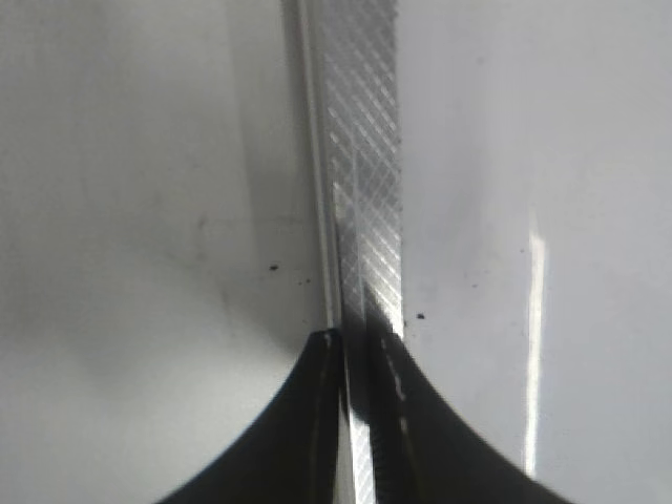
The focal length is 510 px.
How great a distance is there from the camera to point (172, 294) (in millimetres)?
112

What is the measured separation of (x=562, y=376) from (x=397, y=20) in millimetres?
104

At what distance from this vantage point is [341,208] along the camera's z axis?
4.20 inches

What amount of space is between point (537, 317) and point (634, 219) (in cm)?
3.6

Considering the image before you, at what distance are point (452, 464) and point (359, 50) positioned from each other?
0.073m

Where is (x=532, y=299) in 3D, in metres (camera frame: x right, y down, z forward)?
(0.050, 0.017, 0.133)

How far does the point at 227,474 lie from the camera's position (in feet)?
0.220

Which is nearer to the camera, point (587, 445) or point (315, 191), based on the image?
point (315, 191)

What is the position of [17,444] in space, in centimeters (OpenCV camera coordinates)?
(-7.0, 4.6, 11.4)

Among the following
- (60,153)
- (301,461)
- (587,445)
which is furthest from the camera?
(587,445)

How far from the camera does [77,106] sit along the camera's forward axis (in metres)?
0.096

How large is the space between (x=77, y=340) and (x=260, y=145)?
0.185ft

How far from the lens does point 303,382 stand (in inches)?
3.65

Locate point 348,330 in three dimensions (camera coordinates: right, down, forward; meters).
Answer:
(0.003, 0.021, 0.115)

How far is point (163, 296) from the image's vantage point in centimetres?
11.1

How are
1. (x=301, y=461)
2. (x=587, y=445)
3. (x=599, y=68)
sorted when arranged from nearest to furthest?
(x=301, y=461) < (x=599, y=68) < (x=587, y=445)

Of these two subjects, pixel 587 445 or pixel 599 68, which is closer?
pixel 599 68

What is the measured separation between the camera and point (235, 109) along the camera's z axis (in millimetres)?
103

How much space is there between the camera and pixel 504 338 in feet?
0.442

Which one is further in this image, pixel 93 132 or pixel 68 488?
pixel 68 488

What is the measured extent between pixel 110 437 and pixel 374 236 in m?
0.076

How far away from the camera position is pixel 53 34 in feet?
0.303

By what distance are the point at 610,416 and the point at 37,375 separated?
15.3 cm
